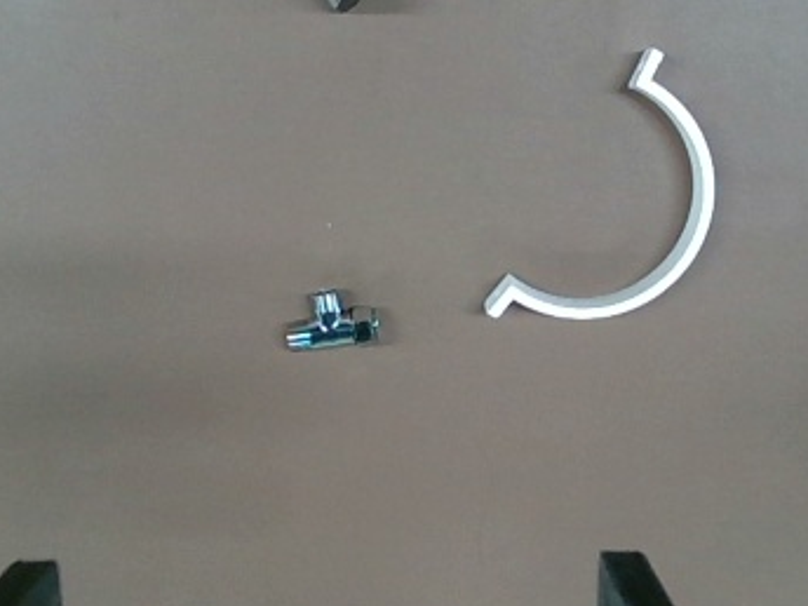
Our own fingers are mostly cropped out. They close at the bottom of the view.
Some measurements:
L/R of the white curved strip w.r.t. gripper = Right.
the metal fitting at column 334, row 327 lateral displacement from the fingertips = Left 2.8 centimetres.
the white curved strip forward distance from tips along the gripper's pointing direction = 41.6 centimetres.
